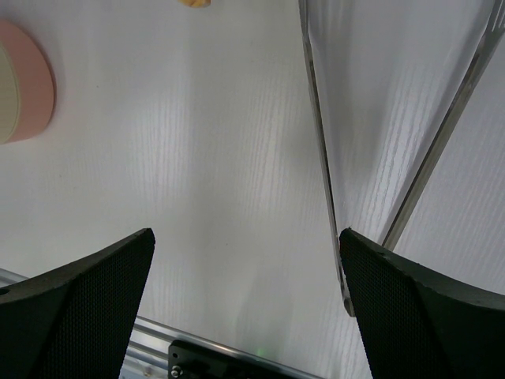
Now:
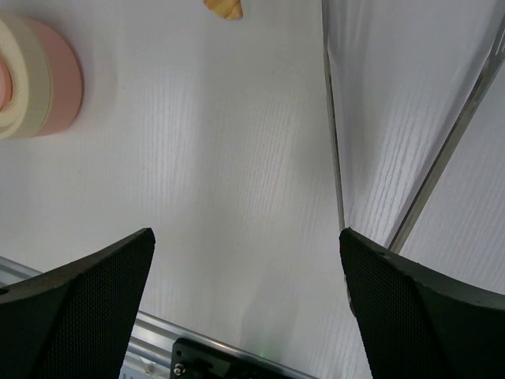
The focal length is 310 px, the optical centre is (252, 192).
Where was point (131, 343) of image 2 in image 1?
[129, 346]
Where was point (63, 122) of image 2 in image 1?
[37, 126]
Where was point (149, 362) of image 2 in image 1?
[147, 365]
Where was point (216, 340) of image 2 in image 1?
[212, 341]
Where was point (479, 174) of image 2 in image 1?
[476, 163]
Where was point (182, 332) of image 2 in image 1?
[178, 334]
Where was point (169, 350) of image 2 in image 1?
[165, 352]
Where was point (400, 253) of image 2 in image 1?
[395, 248]
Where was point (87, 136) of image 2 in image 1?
[65, 139]
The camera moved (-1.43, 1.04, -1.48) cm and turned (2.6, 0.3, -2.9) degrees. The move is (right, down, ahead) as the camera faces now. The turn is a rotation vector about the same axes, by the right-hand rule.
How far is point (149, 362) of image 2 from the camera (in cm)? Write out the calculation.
In image 1: (147, 365)
Lens distortion: small
Without the rotation = (147, 365) rotated by (-2.6, -0.3, 2.9) degrees = (133, 378)
Disparity in x = 133 − 149 = -16 px
Pixels from centre = 133 − 252 = -119 px
Depth = (focal length × move right − pixels from centre × move ahead) ÷ disparity = (310 × (-1.43) − (-119) × (-1.48)) ÷ (-16) = (-443.3 − 176.12) ÷ (-16) = -619.42 ÷ (-16) = 38.7 cm
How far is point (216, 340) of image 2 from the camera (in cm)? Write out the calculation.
In image 1: (212, 341)
Lens distortion: small
Without the rotation = (212, 341) rotated by (-2.6, -0.3, 2.9) degrees = (201, 356)
Disparity in y = 356 − 340 = 16 px
Pixels from centre = 356 − 192 = 164 px
Depth = (focal length × move down − pixels from centre × move ahead) ÷ disparity = (310 × 1.04 − 164 × (-1.48)) ÷ 16 = (322.4 − (-242.72)) ÷ 16 = 565.12 ÷ 16 = 35.3 cm
